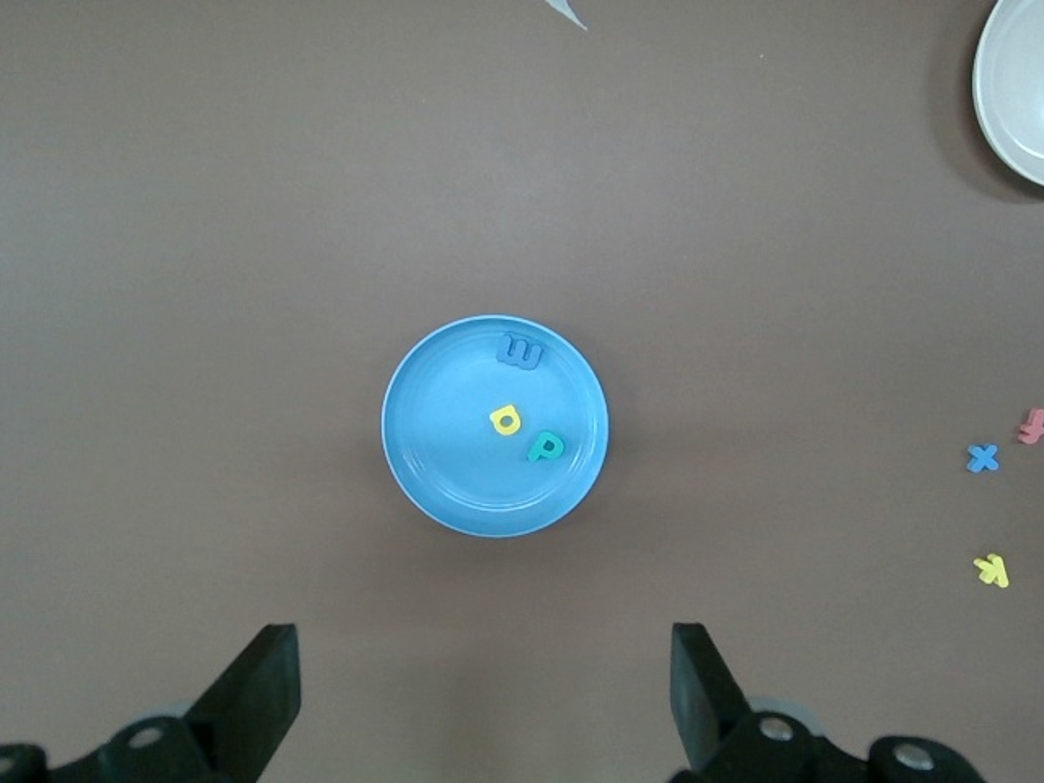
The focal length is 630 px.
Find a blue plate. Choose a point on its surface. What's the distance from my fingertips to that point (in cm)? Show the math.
Where the fingertips would meet: at (487, 637), depth ~ 16.4 cm
Blue plate: at (491, 468), depth ~ 57.8 cm
Forward = object depth - fingertip depth = 57.8 - 16.4 = 41.4 cm
Right of the fingertips ~ -2.2 cm
Down from the fingertips ~ 0.2 cm
Total distance = sqrt(forward**2 + right**2 + down**2) = sqrt(41.4**2 + (-2.2)**2 + 0.2**2) = 41.5 cm
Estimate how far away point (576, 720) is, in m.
0.62
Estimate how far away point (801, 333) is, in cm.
56.1
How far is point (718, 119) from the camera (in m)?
0.53
